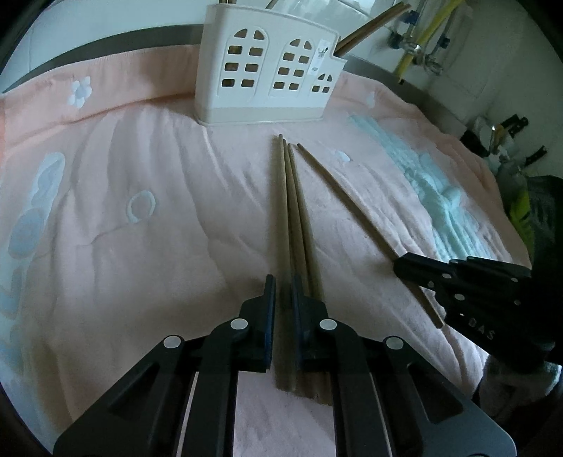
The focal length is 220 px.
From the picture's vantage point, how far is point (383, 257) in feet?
0.557

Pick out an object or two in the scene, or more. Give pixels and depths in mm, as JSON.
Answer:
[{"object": "pink towel", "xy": [140, 211], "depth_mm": 133}, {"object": "white utensil holder", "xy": [267, 77], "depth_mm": 201}]

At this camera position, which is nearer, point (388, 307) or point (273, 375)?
point (273, 375)

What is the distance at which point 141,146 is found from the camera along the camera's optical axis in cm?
17.1

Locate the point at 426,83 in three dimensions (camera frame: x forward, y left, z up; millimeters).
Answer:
(457, -452, 455)

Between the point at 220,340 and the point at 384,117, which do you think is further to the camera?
the point at 384,117

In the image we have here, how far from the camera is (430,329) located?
138 mm

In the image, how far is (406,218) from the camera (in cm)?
21.1

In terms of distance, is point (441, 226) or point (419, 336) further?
point (441, 226)

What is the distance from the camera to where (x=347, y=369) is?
0.169ft

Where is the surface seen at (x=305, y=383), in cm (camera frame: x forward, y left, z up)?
(9.9, -1.3, -8.8)

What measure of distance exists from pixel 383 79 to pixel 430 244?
42.9 centimetres

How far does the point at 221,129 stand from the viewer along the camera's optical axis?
21.8cm

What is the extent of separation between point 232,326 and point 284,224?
0.318 ft

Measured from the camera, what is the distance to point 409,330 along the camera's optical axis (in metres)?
0.134

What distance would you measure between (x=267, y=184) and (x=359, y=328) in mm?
134

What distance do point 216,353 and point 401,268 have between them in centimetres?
15.3

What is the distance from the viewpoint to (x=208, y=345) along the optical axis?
0.203 ft
